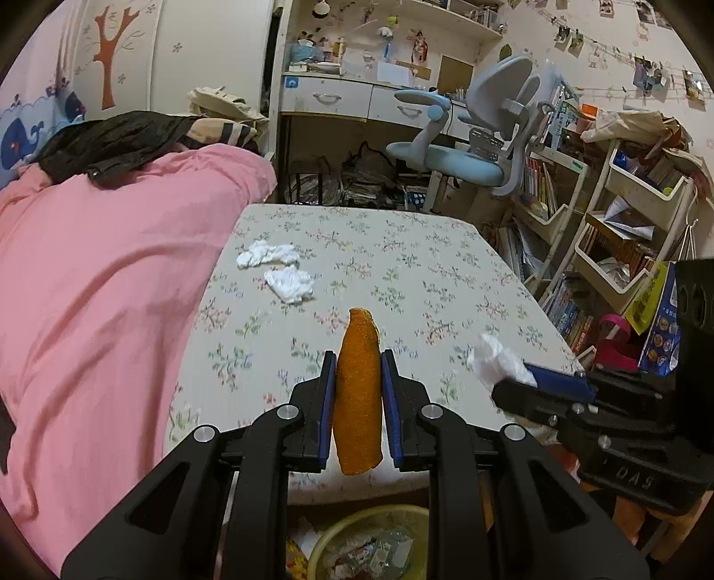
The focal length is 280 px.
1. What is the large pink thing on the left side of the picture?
It is a pink cloth that looks like bedding.
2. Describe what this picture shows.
A gripper holds a long orange-brown object over a floral-patterned surface with crumpled white tissues on it, in a cluttered room with pink bedding, a desk, a chair and shelves.
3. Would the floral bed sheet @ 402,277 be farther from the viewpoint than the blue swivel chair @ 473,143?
No
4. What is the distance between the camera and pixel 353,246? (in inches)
Around 17.7 inches.
